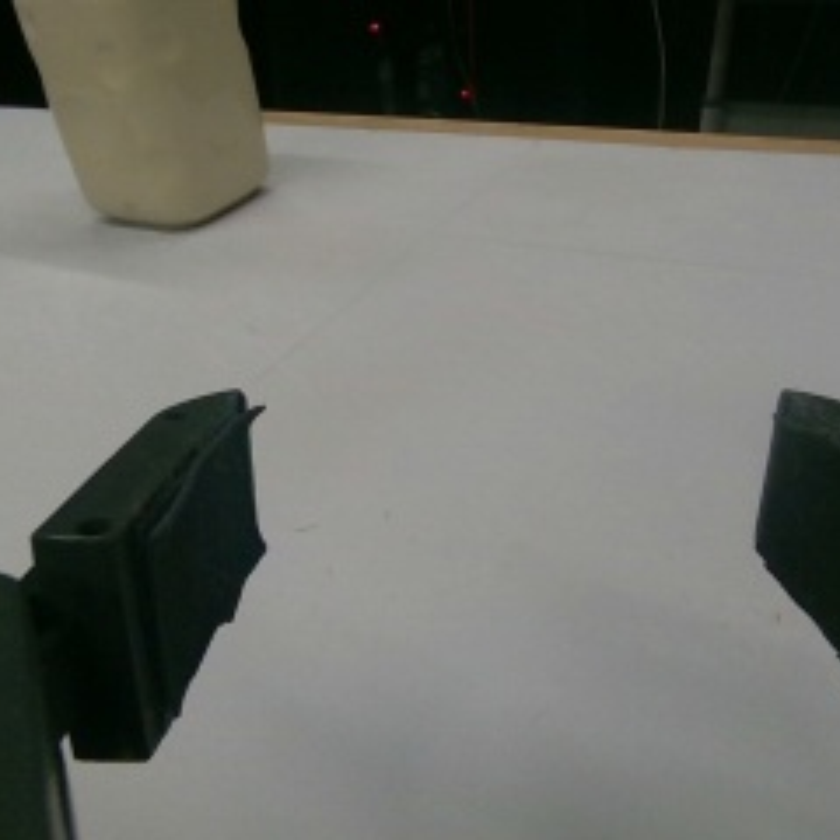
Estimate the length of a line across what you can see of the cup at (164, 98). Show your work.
Physical size ≈ 9.8 cm
Edge pixels: (58, 125), (255, 76)
Size in pixels = √((255 − 58)² + (125 − 76)²) = 203 px
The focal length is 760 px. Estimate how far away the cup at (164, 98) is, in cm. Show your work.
Depth = focal length × physical size / size in pixels = 760 × 9.8 / 203 = 36.7 cm
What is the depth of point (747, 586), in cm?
17.5
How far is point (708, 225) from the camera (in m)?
0.34
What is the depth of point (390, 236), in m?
0.35
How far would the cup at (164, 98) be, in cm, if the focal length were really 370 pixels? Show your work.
Depth = focal length × physical size / size in pixels = 370 × 9.8 / 203 = 17.9 cm
